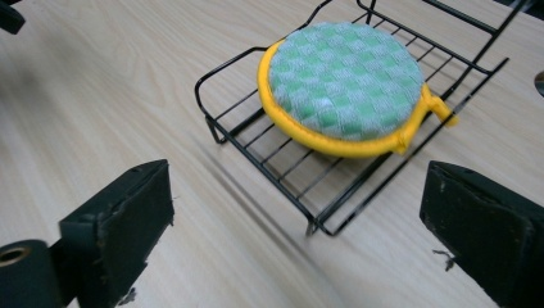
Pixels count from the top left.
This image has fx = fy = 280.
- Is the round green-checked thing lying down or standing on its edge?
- Lying down
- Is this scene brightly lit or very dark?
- Fairly brightly lit
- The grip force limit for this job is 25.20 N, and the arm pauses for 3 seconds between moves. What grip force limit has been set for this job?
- The grip force limit is 25.20 N.
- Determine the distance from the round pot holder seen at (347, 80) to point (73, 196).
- 23 cm
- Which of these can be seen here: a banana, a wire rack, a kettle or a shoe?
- Rack
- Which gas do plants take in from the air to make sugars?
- Carbon dioxide
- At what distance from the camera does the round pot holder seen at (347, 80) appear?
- 19 cm
